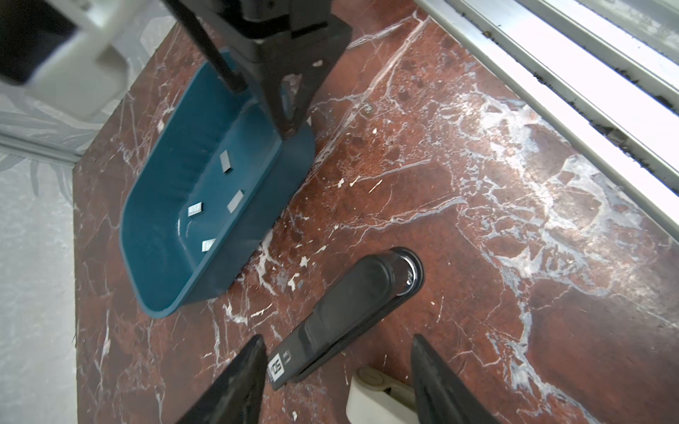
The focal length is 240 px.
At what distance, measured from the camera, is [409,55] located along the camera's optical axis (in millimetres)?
222

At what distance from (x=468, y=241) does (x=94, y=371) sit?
0.574 metres

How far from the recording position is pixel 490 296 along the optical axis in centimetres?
16.5

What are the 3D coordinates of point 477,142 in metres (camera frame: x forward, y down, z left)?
(0.184, -0.049, -0.107)

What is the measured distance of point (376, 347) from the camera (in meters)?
0.194

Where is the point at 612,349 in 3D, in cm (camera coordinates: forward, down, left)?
(13.6, 7.4, -15.6)

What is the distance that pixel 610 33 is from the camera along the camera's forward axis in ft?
0.518

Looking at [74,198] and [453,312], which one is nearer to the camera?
[453,312]

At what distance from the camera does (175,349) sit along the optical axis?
0.302m

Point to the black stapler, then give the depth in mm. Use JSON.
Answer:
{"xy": [353, 293], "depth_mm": 147}

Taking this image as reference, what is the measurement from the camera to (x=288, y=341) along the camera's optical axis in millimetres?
182

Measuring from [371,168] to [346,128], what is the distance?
0.050m

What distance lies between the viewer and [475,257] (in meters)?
0.173

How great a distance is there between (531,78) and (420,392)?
0.691 ft

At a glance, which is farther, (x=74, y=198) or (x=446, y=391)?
(x=74, y=198)

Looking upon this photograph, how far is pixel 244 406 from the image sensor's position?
0.243 feet

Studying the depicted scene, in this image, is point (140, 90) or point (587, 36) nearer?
point (587, 36)

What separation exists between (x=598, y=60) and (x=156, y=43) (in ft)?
2.371
